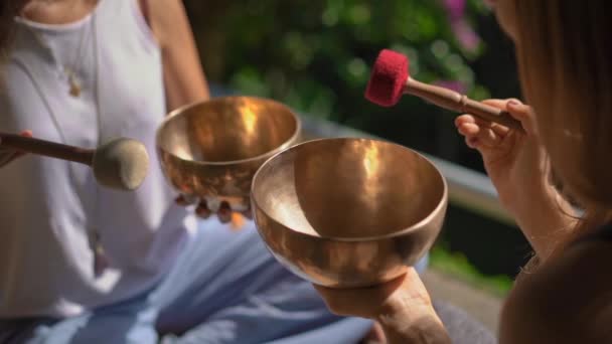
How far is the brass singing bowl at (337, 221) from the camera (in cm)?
152.2
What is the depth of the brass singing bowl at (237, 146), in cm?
166.3
